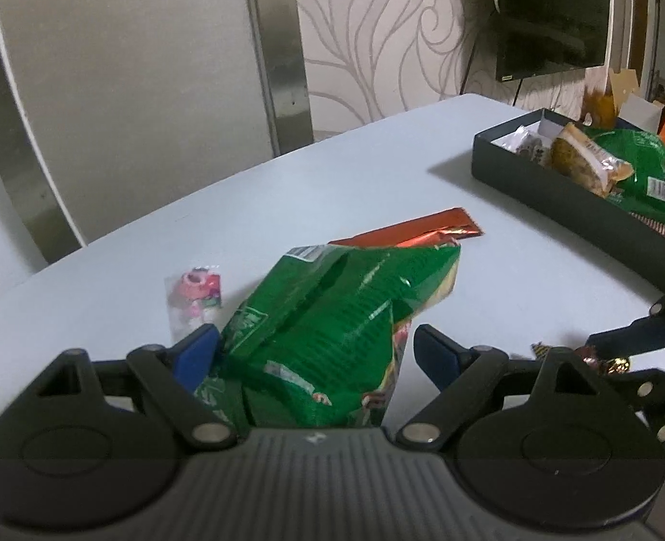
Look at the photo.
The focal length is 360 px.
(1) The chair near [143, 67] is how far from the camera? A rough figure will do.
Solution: 288 mm.
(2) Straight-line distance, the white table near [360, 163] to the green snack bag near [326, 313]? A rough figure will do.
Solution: 257 mm.
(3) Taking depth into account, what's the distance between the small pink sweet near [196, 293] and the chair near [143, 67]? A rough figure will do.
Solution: 257 mm.
